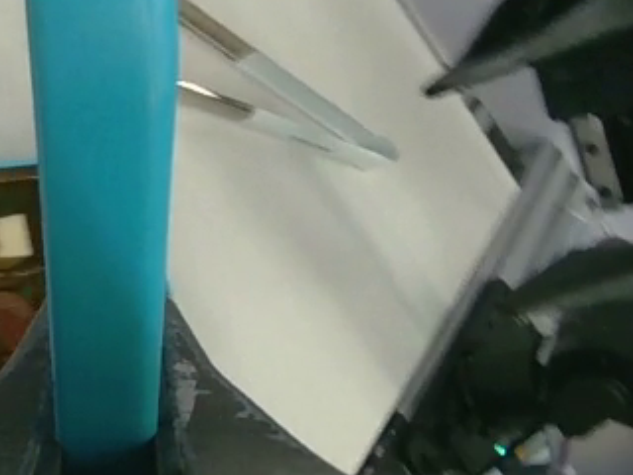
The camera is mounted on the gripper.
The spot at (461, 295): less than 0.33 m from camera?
no
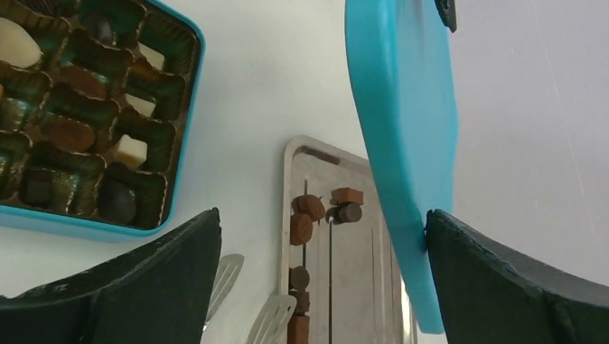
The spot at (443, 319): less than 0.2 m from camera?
yes
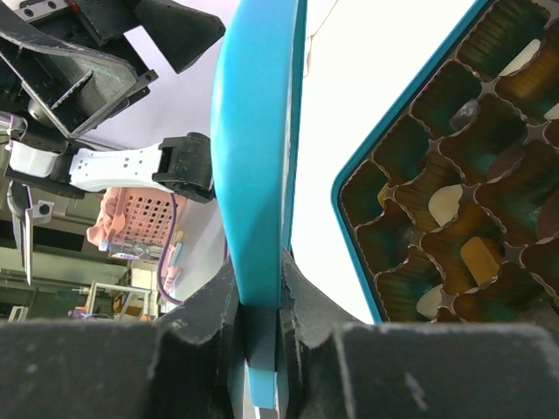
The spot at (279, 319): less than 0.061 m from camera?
no
